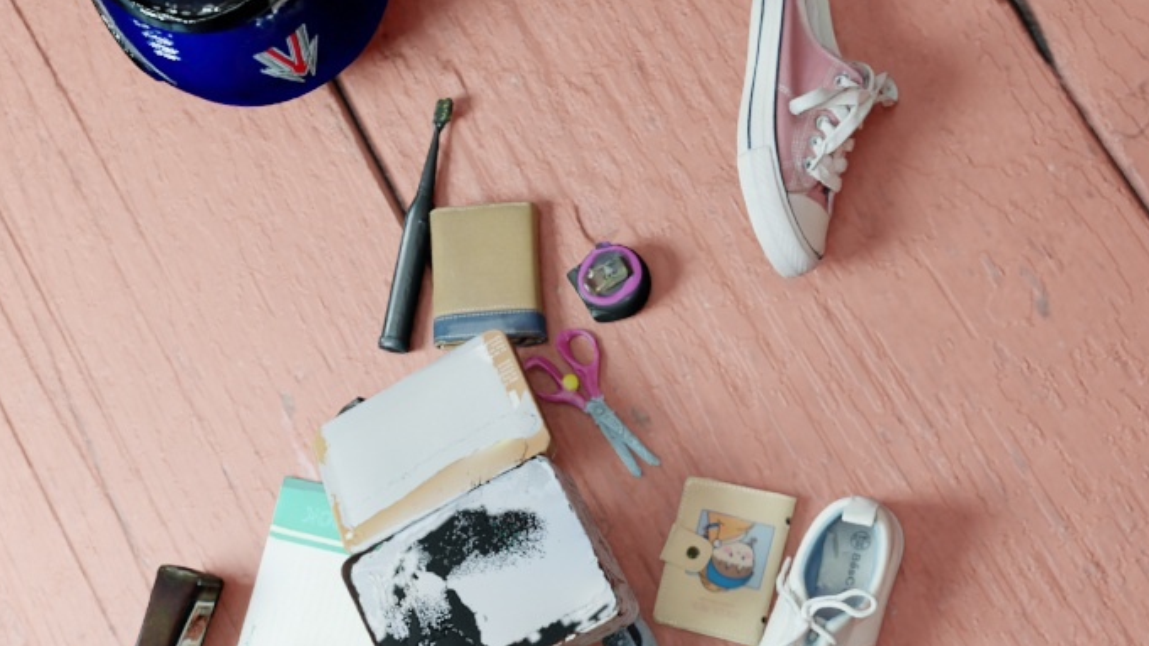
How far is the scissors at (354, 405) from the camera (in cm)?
120.8
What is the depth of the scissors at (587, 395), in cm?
119.5
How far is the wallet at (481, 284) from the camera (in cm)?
122.3
